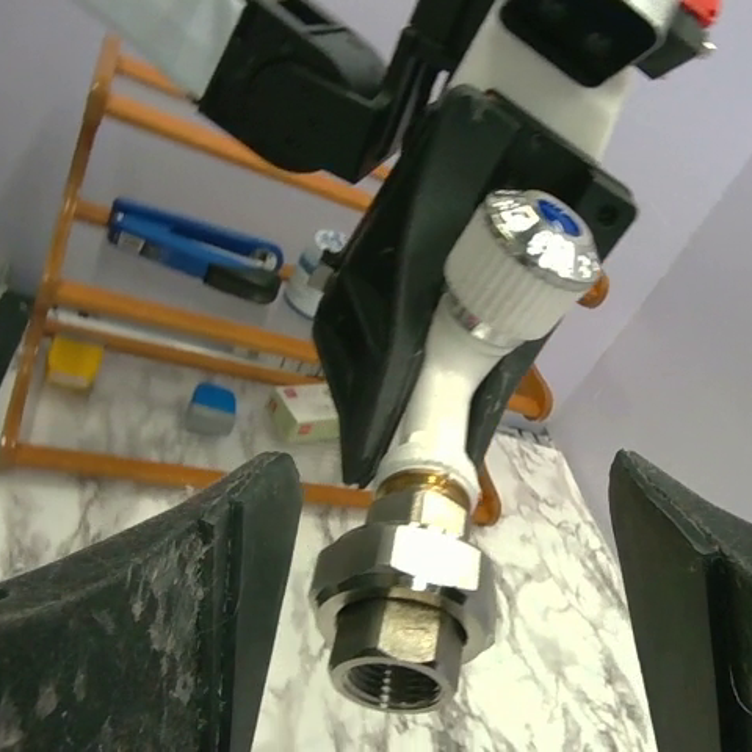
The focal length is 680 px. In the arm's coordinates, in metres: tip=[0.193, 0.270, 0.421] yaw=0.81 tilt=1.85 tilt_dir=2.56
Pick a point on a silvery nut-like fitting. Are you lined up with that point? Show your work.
Silvery nut-like fitting: pixel (404, 578)
Spot straight below the gripper: (421, 506)
Offset right in the picture ~ -0.001 m
Offset up in the picture ~ -0.022 m
Picture right, in the arm's axes = (cos(yaw), sin(yaw)) = (cos(0.81), sin(0.81)) = (0.689, 0.724)
Picture up, in the arm's axes = (-sin(yaw), cos(yaw)) = (-0.724, 0.689)
Move = offset right * picture right + offset up * picture up = -0.001 * (0.689, 0.724) + (-0.022) * (-0.724, 0.689) = (0.015, -0.016) m
Goal = tip + move = (0.193, 0.270) + (0.015, -0.016) = (0.208, 0.254) m
Distance to move = sqrt(0.015**2 + (-0.016)**2) = 0.022 m
Lined up (within 0.02 m)? 0.022 >= 0.02, so no
